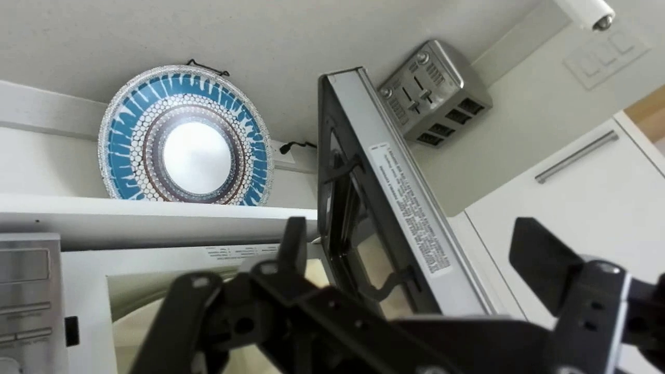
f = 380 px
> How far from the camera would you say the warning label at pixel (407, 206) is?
25.2 centimetres.
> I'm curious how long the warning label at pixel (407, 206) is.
Estimated 10.0 centimetres.
